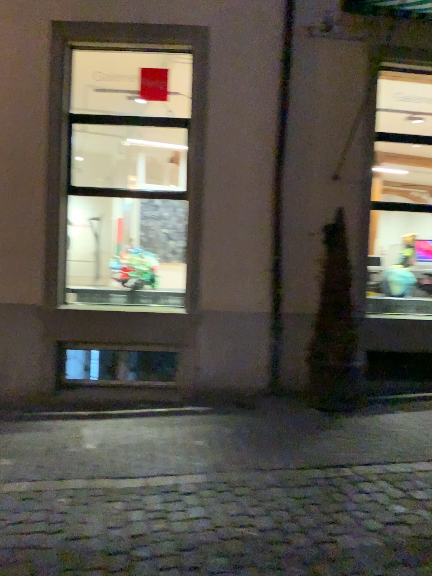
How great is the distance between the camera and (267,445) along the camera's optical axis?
4191 mm

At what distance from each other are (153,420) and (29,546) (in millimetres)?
2265

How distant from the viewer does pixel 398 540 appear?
105 inches

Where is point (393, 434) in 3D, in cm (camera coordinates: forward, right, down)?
(434, 162, 139)

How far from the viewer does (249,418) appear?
487cm

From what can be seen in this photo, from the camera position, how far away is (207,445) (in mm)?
4223

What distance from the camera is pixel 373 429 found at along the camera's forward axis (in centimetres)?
447

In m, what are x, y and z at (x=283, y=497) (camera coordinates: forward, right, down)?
(3.23, 0.46, 1.46)

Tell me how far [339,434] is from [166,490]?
182 cm

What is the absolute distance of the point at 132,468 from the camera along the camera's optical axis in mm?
3764

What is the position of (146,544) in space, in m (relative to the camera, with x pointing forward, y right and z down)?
(2.64, -0.38, 1.45)

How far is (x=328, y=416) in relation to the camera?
4.88 m

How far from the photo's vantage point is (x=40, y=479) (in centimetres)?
358

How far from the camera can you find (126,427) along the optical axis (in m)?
4.71
